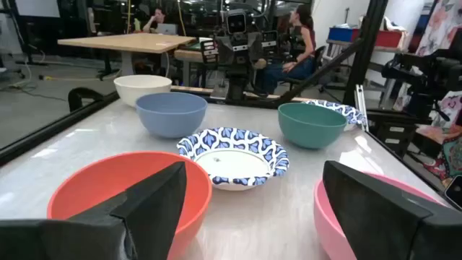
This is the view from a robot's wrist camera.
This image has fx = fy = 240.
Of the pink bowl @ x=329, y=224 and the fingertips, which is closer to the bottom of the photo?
the pink bowl @ x=329, y=224
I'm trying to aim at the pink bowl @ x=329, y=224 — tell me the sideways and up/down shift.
right 8.0 centimeters, down 10.0 centimeters
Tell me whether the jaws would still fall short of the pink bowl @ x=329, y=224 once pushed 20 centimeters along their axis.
no
